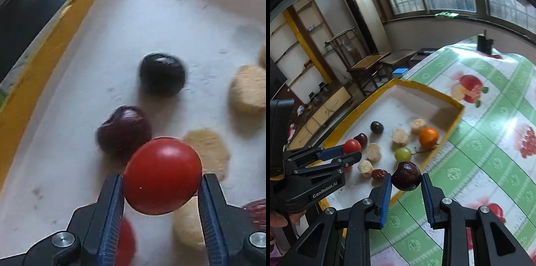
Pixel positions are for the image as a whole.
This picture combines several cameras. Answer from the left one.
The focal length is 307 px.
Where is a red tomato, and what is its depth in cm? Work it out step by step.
Location: (163, 176)
Edges: (127, 201), (195, 151)
Size in the image = sqrt((195 - 127)^2 + (201 - 151)^2) = 84 px
Real size ≈ 3.2 cm
Distance from the camera = focal length * real size / size in the image = 307 * 3.2 / 84 = 11.7 cm
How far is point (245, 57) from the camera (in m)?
0.197
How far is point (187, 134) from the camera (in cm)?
15.6
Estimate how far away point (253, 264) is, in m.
0.073
